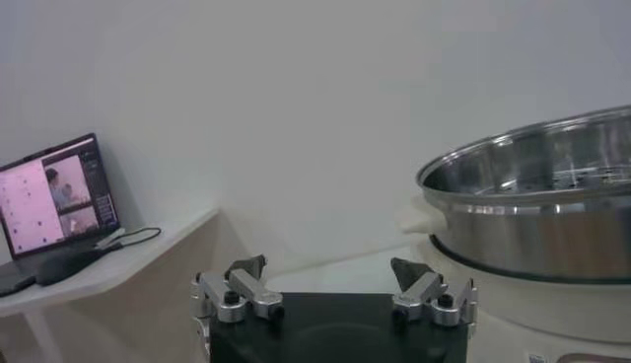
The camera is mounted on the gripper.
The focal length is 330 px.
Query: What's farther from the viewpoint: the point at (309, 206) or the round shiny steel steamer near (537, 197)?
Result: The point at (309, 206).
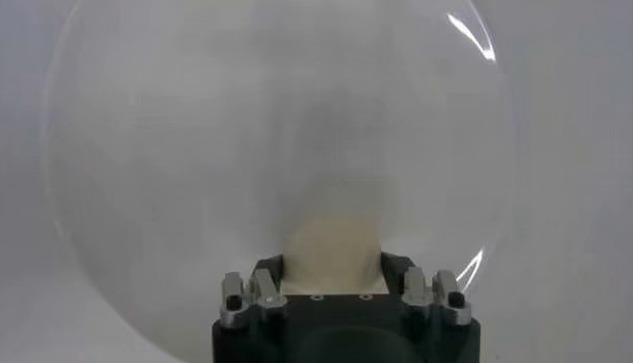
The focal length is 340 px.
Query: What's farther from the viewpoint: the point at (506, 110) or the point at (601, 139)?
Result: The point at (601, 139).
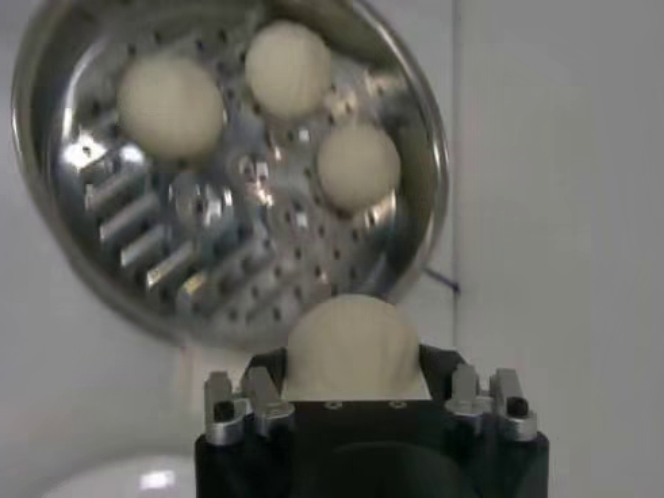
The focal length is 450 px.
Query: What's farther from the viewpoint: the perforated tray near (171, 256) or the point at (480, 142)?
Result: The point at (480, 142).
